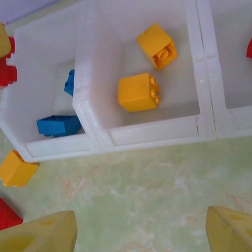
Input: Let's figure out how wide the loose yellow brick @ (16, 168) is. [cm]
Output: 4.3 centimetres.
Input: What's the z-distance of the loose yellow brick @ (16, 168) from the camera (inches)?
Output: 11.4 inches.
